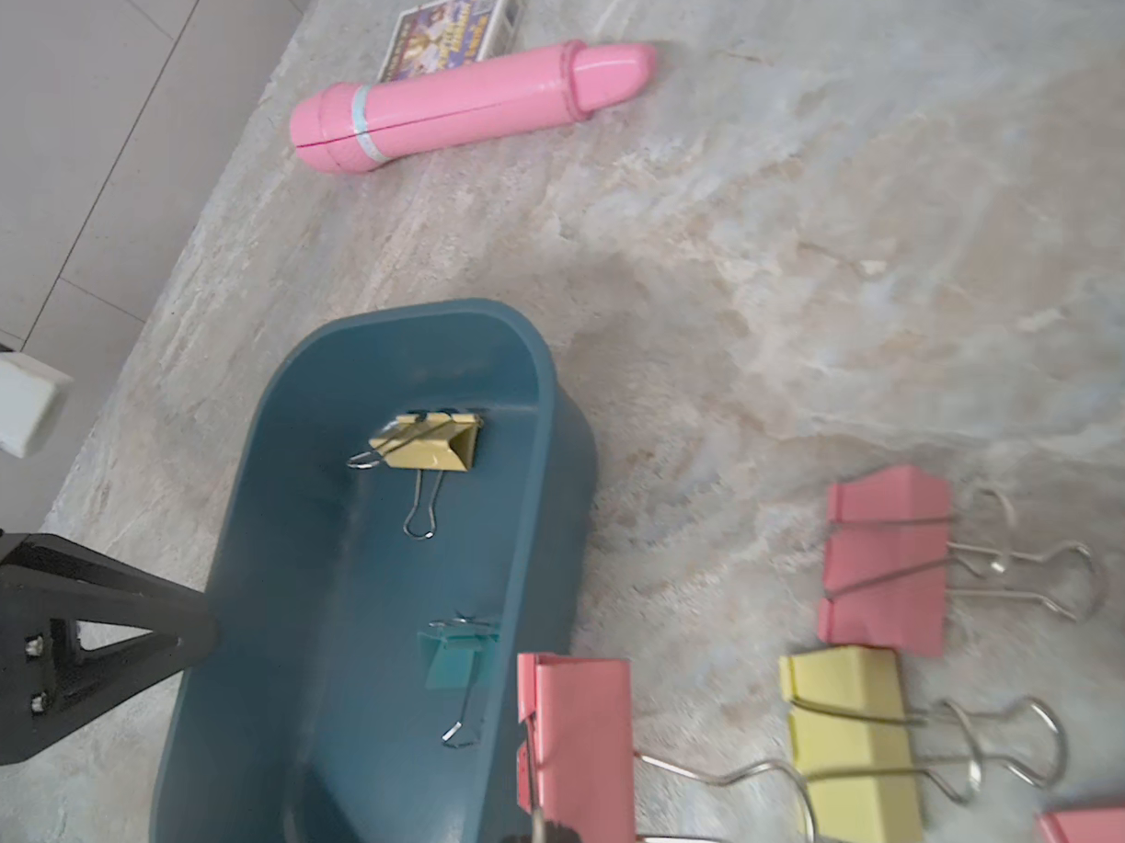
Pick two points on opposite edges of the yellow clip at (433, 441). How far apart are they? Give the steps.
Physical size ≈ 5.4 cm
Edge pixels: (370, 441), (476, 441)
Size in the image = 476 - 370 = 106 px
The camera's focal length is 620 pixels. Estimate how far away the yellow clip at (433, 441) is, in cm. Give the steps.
Depth = focal length · physical size / size in the image = 620 · 5.4 / 106 = 31.6 cm
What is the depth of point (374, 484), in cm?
32.3
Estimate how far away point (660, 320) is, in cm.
26.6
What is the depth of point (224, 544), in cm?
27.5
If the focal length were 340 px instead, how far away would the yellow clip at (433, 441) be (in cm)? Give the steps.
Depth = focal length · physical size / size in the image = 340 · 5.4 / 106 = 17.3 cm
